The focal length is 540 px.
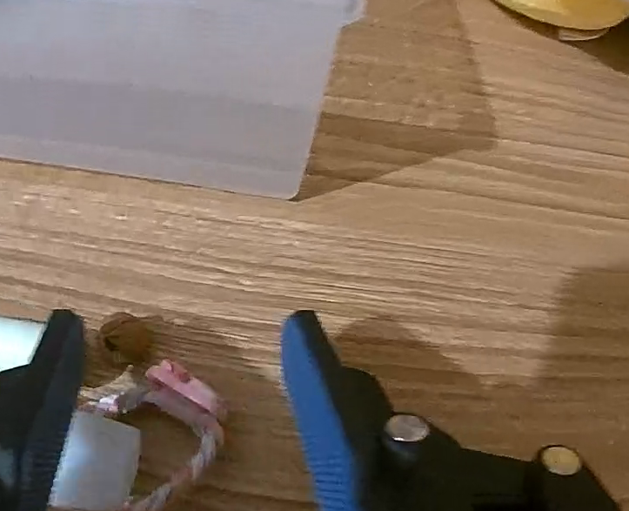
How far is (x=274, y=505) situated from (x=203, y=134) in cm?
10.3

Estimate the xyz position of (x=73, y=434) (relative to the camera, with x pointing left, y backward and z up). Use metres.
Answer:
(0.050, -0.104, -0.041)

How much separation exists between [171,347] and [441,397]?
76 millimetres

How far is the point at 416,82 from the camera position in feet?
0.712

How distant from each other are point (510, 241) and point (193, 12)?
127 millimetres

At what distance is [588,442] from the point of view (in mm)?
142

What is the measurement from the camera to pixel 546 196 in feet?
0.632

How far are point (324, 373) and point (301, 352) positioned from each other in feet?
0.035

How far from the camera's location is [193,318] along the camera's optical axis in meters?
0.146

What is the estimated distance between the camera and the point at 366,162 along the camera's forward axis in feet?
0.616

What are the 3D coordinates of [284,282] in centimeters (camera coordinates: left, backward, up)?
(0.9, -15.7, -0.8)

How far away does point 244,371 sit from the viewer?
0.140m

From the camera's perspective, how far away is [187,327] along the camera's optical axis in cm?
14.3

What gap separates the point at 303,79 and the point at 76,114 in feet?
0.226

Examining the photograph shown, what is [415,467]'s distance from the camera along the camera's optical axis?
0.077m

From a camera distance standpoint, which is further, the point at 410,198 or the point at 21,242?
the point at 410,198

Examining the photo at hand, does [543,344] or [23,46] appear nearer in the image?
[23,46]

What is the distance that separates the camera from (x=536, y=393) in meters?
0.149

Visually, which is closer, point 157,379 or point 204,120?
point 157,379

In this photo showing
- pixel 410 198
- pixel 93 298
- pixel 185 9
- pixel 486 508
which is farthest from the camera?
pixel 410 198

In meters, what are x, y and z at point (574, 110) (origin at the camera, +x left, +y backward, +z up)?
(-0.126, -0.226, 0.062)

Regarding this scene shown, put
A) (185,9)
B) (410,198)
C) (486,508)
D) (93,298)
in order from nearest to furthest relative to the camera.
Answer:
1. (486,508)
2. (185,9)
3. (93,298)
4. (410,198)

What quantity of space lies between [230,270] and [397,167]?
72mm
